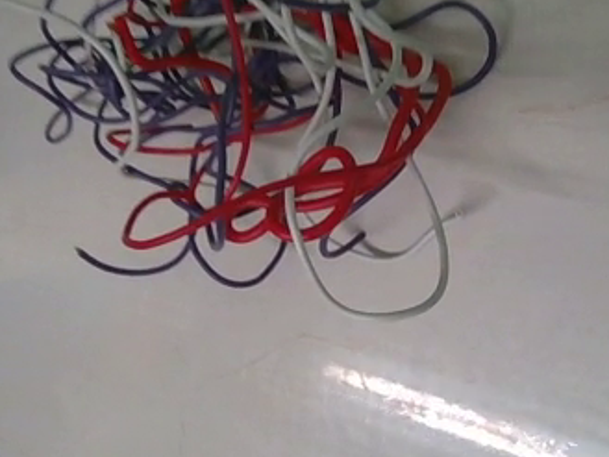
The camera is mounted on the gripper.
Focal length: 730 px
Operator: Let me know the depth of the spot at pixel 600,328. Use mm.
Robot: 164 mm.
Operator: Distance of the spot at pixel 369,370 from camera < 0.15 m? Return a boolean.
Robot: False
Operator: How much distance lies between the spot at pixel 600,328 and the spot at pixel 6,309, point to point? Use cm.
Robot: 22.8 cm.
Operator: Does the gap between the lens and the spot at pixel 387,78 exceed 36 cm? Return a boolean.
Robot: False
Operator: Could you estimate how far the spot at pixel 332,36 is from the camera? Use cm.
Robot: 17.7 cm.
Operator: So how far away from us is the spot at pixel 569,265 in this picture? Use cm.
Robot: 16.6 cm.
